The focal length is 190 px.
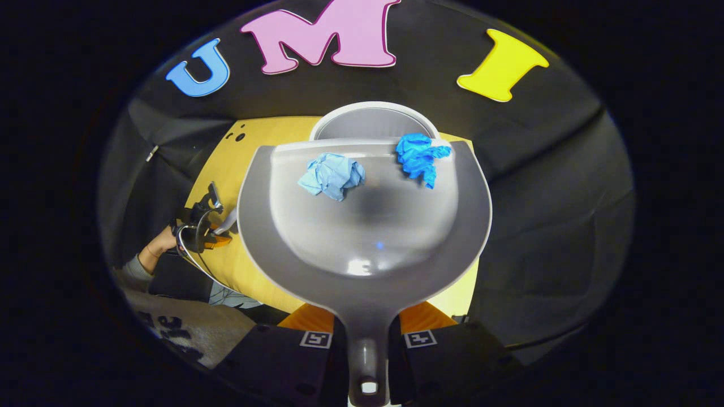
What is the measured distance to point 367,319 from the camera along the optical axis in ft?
0.290

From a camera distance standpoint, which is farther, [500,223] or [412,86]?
[500,223]

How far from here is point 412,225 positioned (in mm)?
162

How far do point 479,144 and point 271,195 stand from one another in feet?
2.264

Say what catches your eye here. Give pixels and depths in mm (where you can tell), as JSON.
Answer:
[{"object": "light blue paper wad", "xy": [331, 175], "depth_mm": 163}, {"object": "grey sleeve", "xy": [136, 273]}, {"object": "grey dustpan", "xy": [362, 243], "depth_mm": 159}, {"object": "darker blue wad", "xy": [419, 155], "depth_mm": 154}, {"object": "white garbage bin", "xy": [373, 122], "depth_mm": 373}]

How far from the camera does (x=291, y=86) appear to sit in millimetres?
408

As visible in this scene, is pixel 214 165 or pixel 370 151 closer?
pixel 370 151

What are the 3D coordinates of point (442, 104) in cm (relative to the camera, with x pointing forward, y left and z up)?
(40.0, -22.7, 33.6)

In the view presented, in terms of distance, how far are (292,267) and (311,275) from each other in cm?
1.8

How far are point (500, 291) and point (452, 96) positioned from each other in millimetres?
722

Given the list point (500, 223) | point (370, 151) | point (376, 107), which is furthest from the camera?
point (500, 223)

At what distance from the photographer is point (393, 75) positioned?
0.333 meters

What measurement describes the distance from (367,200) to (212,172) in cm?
83.1

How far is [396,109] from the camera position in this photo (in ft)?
1.077

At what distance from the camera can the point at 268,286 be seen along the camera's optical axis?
0.434 meters

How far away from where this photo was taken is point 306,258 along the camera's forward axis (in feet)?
0.497

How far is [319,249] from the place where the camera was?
0.515 ft

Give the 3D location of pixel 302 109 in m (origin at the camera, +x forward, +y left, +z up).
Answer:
(0.569, 0.231, 0.425)
